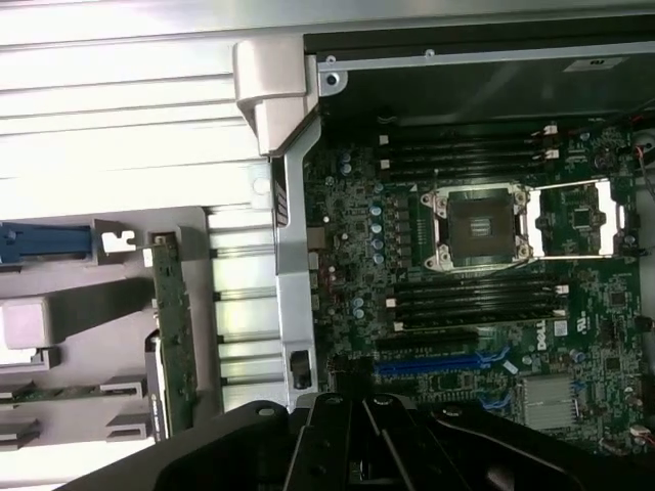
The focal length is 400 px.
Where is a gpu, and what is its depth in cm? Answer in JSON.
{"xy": [172, 338], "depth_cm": 30.6}
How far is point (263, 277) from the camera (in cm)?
37.2
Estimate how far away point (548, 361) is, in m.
0.359
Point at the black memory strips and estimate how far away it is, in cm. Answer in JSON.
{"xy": [476, 303], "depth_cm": 35.4}
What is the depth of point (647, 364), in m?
0.361
